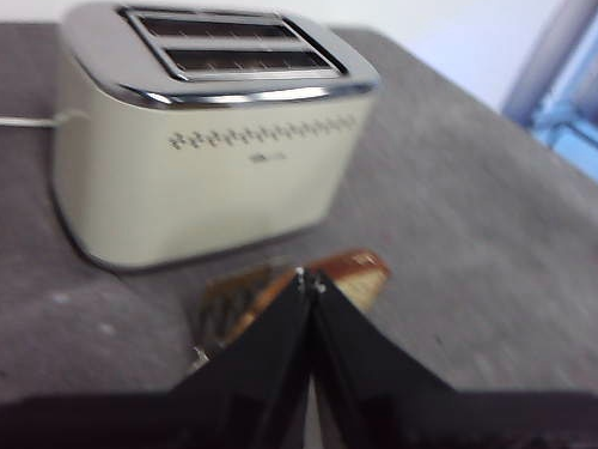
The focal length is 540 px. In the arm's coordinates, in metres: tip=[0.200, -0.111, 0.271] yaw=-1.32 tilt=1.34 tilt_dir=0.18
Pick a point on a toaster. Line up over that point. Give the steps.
Toaster: at (209, 125)
Going straight down, the gripper lands: below the image
Gap right in the image ≈ -0.044 m
Gap up in the image ≈ 0.235 m
Image right, in the arm's axes = (cos(yaw), sin(yaw)) = (cos(-1.32), sin(-1.32)) = (0.248, -0.969)
Image up, in the arm's axes = (-sin(yaw), cos(yaw)) = (0.969, 0.248)
Move = gap right × image right + gap up × image up = -0.044 × (0.248, -0.969) + 0.235 × (0.969, 0.248) = (0.217, 0.101) m
Goal = tip + move = (0.200, -0.111) + (0.217, 0.101) = (0.417, -0.010) m
Length of the move = √(0.217² + 0.101²) = 0.239 m
Lined up before moving (within 0.02 m)? 0.239 ≥ 0.02, so no
